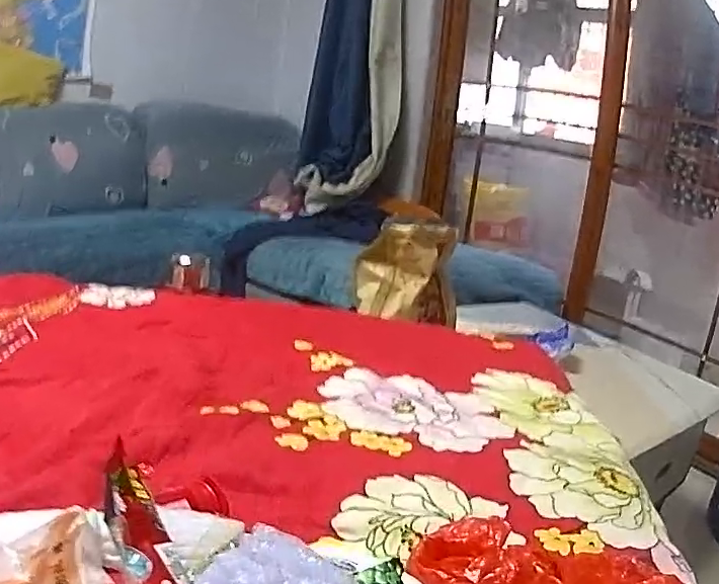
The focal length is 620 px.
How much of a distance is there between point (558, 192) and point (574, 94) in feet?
1.457

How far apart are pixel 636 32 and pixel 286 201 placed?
5.875 feet

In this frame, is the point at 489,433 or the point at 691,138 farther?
the point at 691,138

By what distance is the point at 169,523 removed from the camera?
0.237 m

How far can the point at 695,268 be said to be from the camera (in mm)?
2178

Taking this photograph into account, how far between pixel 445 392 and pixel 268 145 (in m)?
2.775

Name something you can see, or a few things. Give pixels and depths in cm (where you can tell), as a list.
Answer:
- glass door (631,111)
- red flower blanket (96,405): 41.6 cm

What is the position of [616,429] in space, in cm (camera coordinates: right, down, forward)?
(45.0, 21.5, 99.6)

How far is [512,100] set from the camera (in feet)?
8.853

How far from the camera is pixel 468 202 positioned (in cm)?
289.4

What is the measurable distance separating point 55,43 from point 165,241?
1.342 metres

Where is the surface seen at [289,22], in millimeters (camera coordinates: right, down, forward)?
(-355, -1615, 3429)

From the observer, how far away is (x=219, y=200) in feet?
9.647

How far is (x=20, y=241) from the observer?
1828 millimetres

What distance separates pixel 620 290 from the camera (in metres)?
2.412

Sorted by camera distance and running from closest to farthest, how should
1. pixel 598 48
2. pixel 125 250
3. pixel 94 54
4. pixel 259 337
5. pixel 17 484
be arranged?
pixel 17 484, pixel 259 337, pixel 125 250, pixel 598 48, pixel 94 54

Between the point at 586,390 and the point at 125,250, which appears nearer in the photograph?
the point at 586,390

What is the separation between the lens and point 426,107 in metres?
2.846
